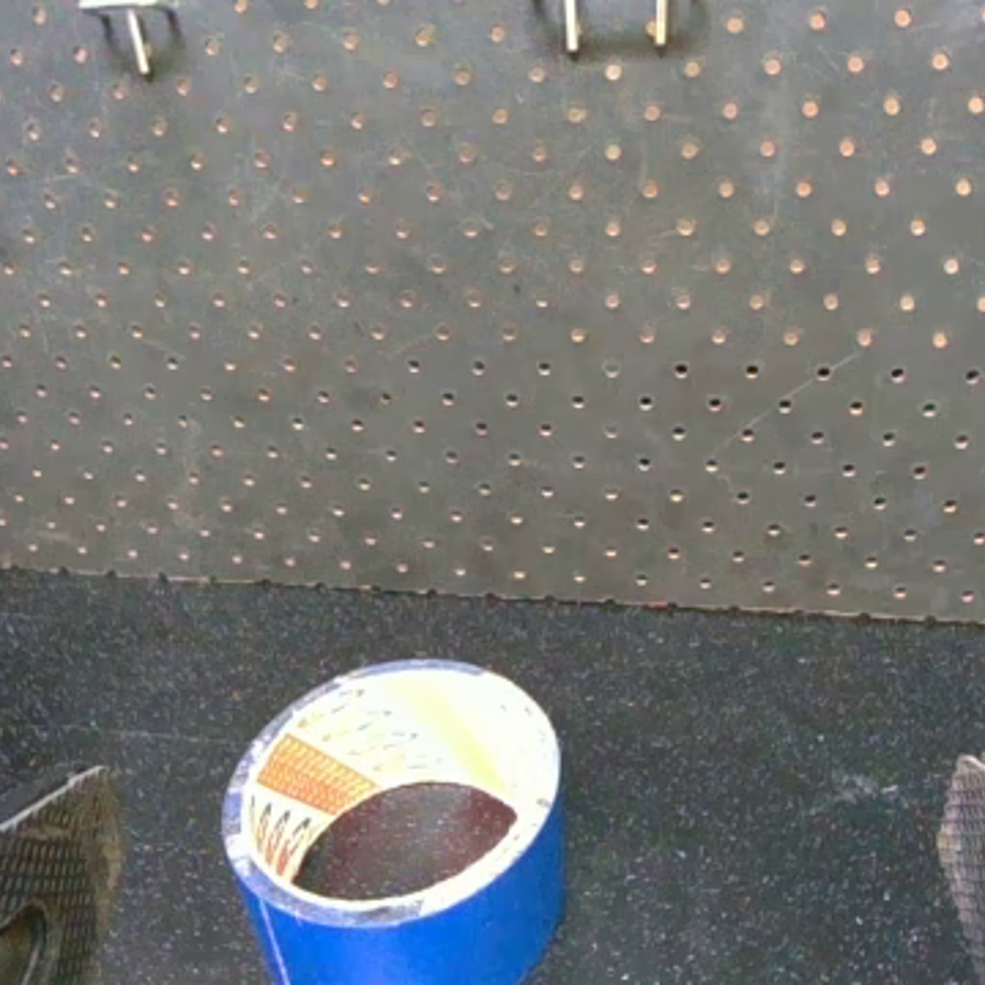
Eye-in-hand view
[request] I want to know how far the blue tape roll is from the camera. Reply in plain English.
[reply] It's roughly 27.3 cm from the lens.
